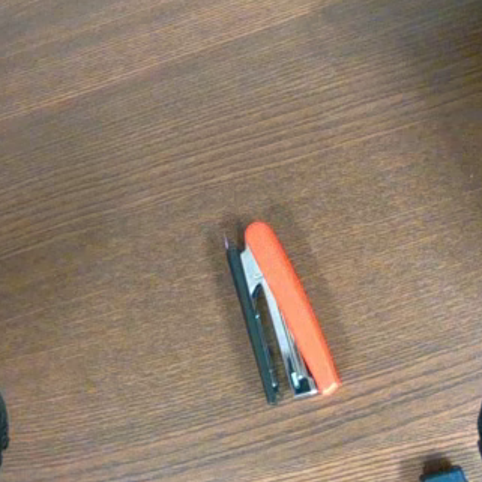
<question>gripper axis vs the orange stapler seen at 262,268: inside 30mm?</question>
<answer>No</answer>
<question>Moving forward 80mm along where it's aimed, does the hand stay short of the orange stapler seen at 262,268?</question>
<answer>Yes</answer>
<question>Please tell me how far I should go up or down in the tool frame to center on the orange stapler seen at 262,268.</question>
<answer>67mm down</answer>
